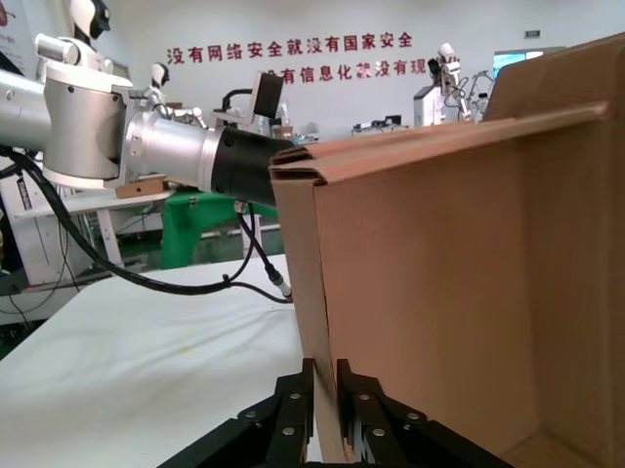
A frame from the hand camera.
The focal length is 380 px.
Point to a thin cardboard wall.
(x=439, y=292)
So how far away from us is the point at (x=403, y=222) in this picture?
Approximately 0.6 ft
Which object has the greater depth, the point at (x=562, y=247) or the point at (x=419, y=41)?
The point at (x=419, y=41)
